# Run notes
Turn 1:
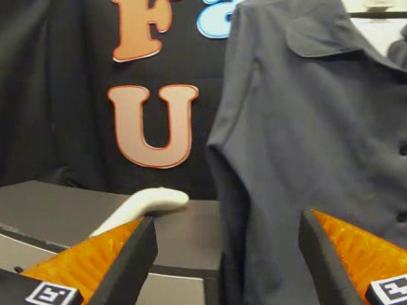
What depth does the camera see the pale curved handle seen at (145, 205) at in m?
about 0.494 m
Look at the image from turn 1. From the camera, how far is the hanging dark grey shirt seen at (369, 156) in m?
about 0.314 m
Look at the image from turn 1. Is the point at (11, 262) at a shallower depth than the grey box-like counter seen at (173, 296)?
nope
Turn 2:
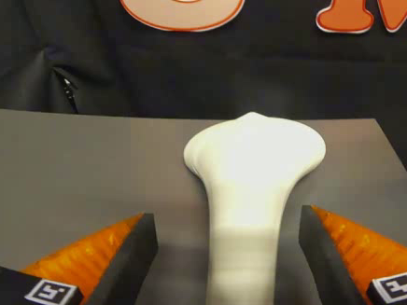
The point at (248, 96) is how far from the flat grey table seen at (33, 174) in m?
about 0.508 m
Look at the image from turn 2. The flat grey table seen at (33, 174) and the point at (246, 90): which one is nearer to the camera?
the flat grey table seen at (33, 174)
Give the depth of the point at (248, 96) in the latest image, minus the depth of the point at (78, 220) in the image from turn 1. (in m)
0.172 m
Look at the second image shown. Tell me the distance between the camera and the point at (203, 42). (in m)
about 0.593 m
